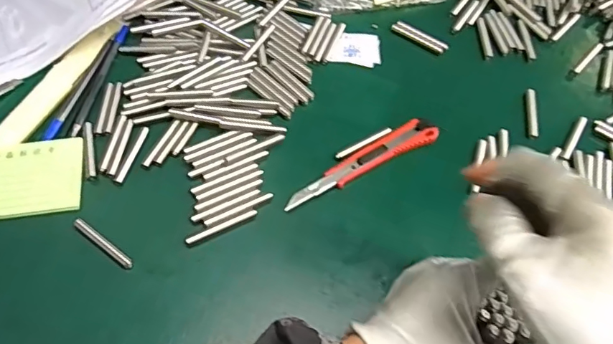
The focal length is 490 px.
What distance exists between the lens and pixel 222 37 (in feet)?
1.63

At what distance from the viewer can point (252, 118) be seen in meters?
0.44

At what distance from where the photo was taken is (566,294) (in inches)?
8.07

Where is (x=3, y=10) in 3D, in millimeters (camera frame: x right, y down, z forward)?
(-315, -168, 506)

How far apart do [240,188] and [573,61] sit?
1.223 ft

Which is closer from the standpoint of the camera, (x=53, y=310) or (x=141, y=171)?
(x=53, y=310)

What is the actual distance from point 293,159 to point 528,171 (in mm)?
221

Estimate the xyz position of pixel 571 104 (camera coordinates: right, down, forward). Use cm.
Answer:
(25.7, -6.5, 47.2)

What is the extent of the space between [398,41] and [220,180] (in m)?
0.25

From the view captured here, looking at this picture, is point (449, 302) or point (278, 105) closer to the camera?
point (449, 302)

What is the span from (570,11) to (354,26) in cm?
25.0

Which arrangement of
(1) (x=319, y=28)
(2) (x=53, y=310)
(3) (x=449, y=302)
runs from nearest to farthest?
1. (3) (x=449, y=302)
2. (2) (x=53, y=310)
3. (1) (x=319, y=28)

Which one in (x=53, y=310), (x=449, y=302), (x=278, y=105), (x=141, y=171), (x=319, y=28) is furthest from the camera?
(x=319, y=28)

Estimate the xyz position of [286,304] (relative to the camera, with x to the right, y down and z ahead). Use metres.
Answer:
(-0.014, 0.096, 0.352)

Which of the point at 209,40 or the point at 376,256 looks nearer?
the point at 376,256

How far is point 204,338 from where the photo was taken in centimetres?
33.9

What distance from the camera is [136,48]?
1.579ft

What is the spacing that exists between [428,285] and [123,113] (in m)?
0.30

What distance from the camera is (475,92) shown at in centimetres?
48.0

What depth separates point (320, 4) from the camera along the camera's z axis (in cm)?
53.0

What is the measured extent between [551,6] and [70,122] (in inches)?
20.60

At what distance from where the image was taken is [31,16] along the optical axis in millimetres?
497

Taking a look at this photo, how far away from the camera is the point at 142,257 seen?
1.214 feet
